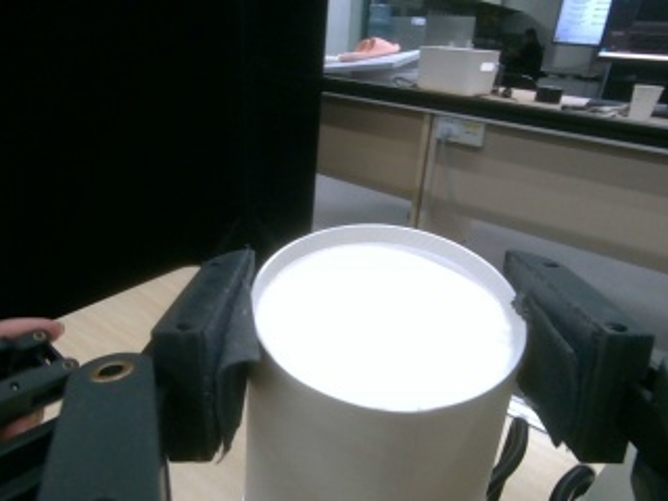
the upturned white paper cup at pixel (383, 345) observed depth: 8.2 cm
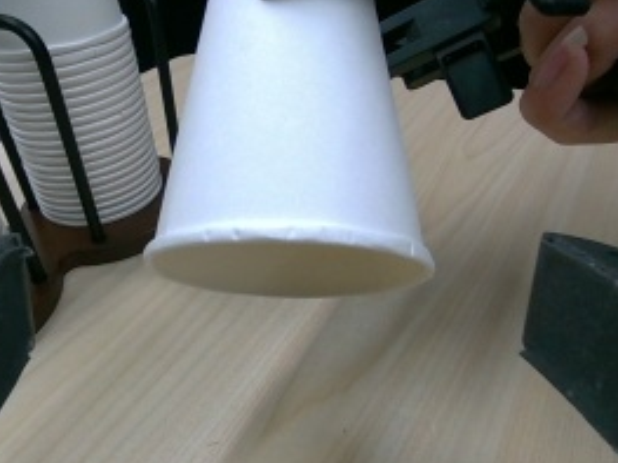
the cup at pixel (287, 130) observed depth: 11.8 cm
